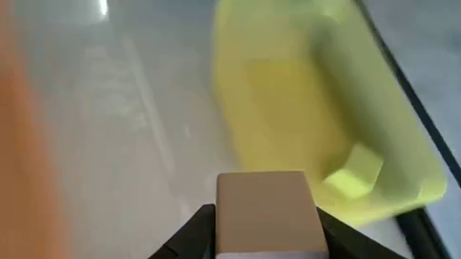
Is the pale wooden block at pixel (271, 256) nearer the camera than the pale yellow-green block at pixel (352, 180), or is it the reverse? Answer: The closer one is the pale wooden block.
